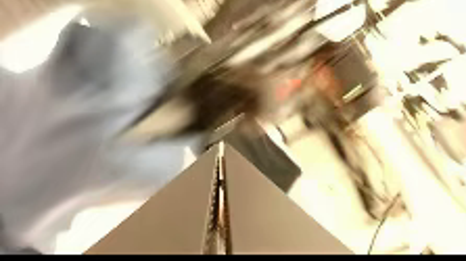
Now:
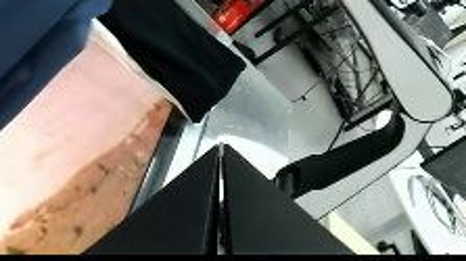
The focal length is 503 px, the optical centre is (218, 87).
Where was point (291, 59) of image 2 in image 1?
[318, 142]
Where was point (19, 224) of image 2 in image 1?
out of view
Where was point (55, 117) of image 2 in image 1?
[119, 216]
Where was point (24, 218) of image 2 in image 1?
out of view
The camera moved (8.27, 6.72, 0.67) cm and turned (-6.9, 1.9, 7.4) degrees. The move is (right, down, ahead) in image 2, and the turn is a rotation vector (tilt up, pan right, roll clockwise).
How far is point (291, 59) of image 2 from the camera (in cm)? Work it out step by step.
In image 1: (318, 142)
Lens distortion: small
Corrected for the turn = (318, 142) rotated by (6.9, -1.9, -7.4) degrees = (303, 69)
Parallax in x = 303 − 291 = 12 px
Pixels from centre = 303 − 218 = 85 px
Depth = (focal length × move right − pixels from centre × move ahead) ÷ parallax = (503 × 8.27 − 85 × 0.67) ÷ 12 = (4159.81 − 56.95) ÷ 12 = 4102.86 ÷ 12 = 341.9 cm
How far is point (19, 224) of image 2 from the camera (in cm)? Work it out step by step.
In image 1: out of view, so can't triangulate
Estimated depth ≈ 55.8 cm
